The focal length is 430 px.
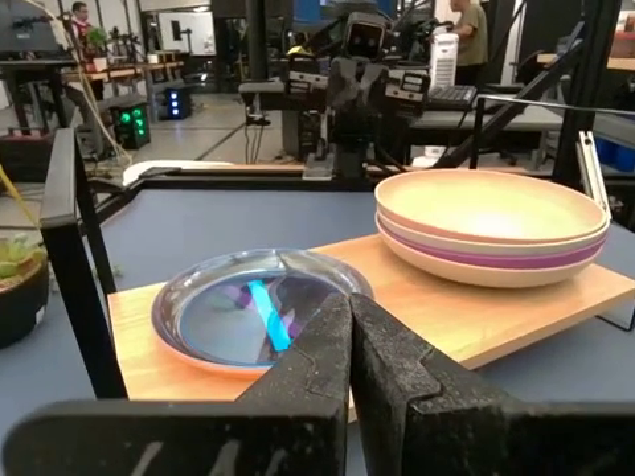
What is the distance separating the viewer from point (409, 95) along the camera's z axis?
0.559m

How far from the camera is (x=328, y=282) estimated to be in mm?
347

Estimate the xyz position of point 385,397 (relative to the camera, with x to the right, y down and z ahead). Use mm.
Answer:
(11, 26, 71)

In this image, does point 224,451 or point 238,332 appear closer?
point 224,451

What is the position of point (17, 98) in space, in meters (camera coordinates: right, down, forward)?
(-2.490, -1.159, 3.504)

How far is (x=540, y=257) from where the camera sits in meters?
0.324

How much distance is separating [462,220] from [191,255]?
31.8 cm

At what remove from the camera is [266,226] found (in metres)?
0.604

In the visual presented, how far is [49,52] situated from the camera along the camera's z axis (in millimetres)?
3588

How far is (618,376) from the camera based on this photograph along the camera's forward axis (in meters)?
0.342

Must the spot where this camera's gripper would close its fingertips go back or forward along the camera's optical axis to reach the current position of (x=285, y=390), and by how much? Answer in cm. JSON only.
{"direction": "back", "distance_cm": 5.0}

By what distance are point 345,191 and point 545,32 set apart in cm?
401.9

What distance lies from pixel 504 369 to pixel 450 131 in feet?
2.726

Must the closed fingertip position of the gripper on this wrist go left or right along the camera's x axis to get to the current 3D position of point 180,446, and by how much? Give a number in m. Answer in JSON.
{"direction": "left", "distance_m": 0.020}

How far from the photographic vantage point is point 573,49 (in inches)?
27.47

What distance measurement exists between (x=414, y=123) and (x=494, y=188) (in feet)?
2.198

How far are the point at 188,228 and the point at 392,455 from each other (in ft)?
1.888

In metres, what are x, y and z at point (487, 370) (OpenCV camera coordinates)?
(0.136, 0.107, 0.342)

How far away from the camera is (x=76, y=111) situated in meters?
3.796

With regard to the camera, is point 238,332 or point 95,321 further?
point 238,332

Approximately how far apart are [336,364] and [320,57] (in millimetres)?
602

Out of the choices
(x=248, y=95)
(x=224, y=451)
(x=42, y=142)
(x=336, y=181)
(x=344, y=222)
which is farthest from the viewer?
(x=42, y=142)

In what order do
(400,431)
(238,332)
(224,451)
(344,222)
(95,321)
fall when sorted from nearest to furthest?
(224,451), (400,431), (95,321), (238,332), (344,222)

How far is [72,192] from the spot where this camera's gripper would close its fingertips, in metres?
0.123

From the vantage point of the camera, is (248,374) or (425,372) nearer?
(425,372)

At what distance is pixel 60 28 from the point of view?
11.824ft

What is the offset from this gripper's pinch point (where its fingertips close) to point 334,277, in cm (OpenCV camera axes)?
(0.4, 1.2, 24.0)
